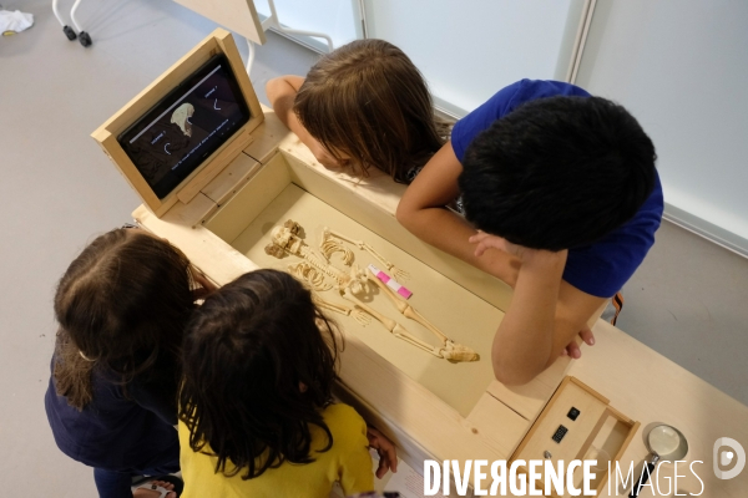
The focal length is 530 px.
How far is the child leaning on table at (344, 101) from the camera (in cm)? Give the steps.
Opposite edges: (341, 46), (407, 183)
Real size ≈ 31.0 cm
Apparent size = √((407 - 341)² + (183 - 46)²) = 152 px
Depth = focal length · real size / apparent size = 530 · 31.0 / 152 = 108.1 cm
